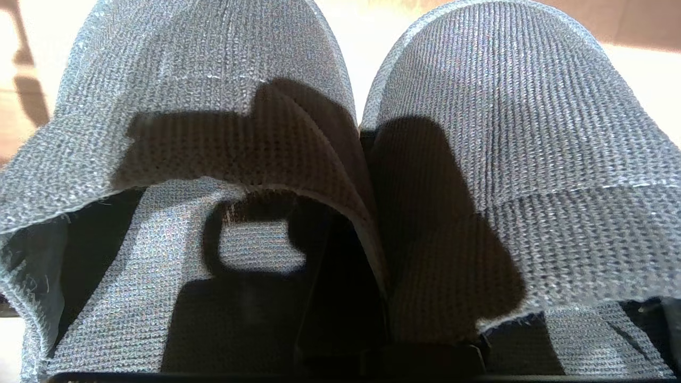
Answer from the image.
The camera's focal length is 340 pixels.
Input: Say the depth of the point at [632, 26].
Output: Roughly 405 mm.
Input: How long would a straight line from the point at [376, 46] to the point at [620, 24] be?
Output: Roughly 293 mm.
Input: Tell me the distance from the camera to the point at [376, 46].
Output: Roughly 409 mm.
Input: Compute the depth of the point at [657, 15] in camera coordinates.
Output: Roughly 401 mm.
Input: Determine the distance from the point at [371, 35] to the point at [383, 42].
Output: Roughly 16 mm.
